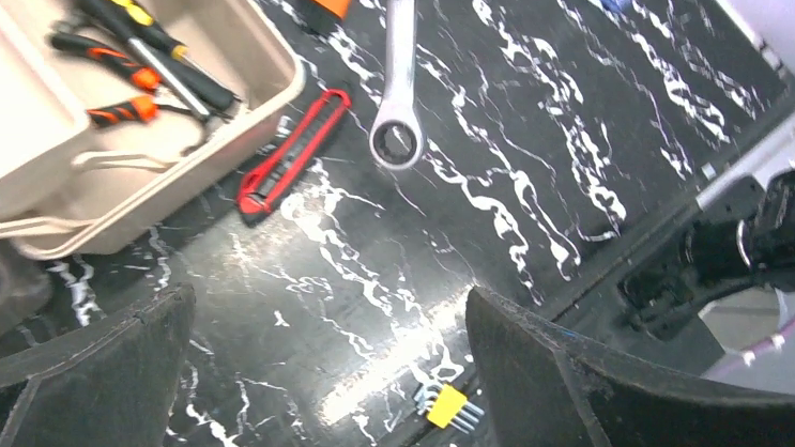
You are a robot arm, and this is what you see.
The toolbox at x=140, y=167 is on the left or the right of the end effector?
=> left
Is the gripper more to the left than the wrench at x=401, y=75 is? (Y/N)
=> Y
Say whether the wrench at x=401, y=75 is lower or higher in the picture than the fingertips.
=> higher
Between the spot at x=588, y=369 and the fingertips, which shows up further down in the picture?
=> the spot at x=588, y=369
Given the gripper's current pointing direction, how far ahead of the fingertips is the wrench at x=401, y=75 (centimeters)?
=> 17.2
